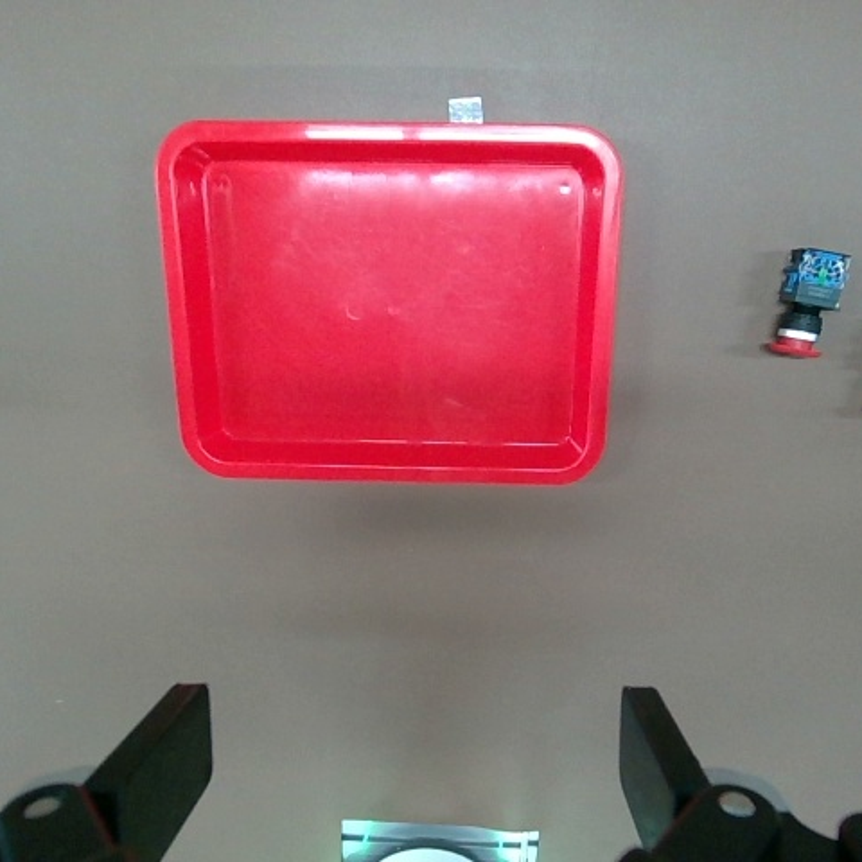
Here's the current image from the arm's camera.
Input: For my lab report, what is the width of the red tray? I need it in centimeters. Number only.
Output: 32.7
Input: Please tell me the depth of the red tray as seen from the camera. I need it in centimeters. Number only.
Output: 53.6
